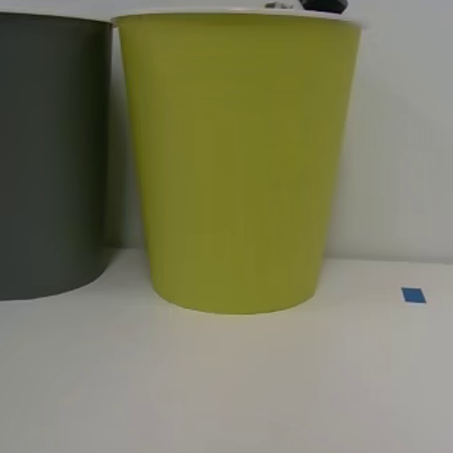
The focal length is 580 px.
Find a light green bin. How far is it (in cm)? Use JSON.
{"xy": [239, 162], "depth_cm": 43.3}
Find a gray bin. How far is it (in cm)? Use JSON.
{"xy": [0, 156], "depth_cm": 44.8}
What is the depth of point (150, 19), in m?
0.40
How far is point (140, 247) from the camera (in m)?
0.66
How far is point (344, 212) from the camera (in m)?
0.62
